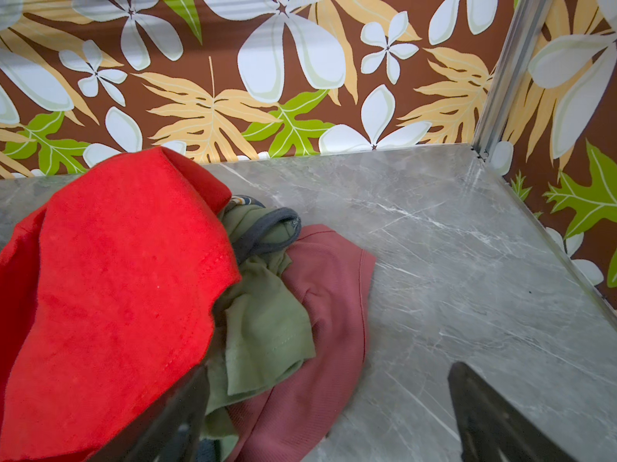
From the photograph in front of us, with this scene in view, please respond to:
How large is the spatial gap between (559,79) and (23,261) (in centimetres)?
62.2

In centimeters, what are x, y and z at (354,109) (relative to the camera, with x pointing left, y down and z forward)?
(-9.1, -22.0, 49.5)

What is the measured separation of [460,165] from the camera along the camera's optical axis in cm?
44.8

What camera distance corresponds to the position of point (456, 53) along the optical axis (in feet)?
1.397

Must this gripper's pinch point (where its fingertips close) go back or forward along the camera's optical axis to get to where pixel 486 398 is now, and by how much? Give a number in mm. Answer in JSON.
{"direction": "back", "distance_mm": 25}

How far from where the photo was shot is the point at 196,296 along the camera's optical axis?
0.409 feet

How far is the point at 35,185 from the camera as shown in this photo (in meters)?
0.556

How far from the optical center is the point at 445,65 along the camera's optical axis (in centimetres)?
43.8

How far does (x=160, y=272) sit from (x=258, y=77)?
0.421 meters

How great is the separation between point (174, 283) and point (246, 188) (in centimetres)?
33.6

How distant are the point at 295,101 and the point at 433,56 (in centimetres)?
25.1

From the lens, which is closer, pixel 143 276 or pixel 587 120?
pixel 143 276

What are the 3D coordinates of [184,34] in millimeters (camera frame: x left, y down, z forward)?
(198, -296, 432)

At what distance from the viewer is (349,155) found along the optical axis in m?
0.506

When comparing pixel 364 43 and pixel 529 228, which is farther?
pixel 364 43

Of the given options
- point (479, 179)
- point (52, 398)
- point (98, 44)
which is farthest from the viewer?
point (98, 44)

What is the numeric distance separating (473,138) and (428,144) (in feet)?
0.305

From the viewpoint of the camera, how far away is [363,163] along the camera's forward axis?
48.5cm

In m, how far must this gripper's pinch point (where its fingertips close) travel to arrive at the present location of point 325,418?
0.138

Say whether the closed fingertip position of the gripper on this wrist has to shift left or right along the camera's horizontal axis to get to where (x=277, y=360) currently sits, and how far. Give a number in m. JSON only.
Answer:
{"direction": "left", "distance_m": 0.026}

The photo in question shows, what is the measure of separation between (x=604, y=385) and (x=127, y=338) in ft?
1.224

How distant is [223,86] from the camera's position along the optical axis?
0.481m

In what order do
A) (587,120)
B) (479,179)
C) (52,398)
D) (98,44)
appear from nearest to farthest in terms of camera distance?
1. (52,398)
2. (587,120)
3. (479,179)
4. (98,44)

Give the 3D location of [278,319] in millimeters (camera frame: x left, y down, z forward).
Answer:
(20, 58, 185)

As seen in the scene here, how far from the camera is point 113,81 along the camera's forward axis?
0.484 metres

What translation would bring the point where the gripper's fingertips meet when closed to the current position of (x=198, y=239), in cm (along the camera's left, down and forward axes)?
(5.8, -4.6, 3.4)
